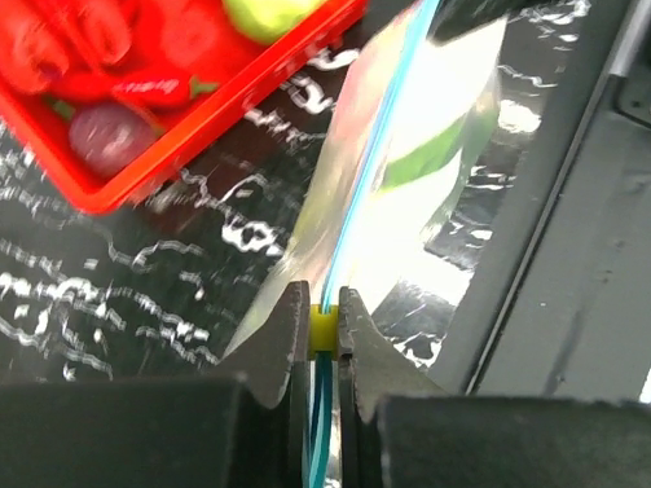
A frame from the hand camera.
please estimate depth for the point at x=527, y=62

428 mm

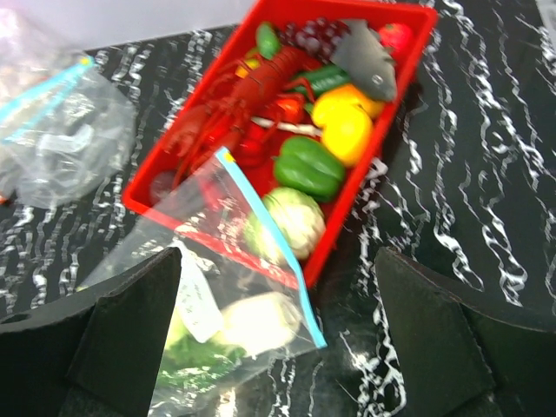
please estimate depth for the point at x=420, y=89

517 mm

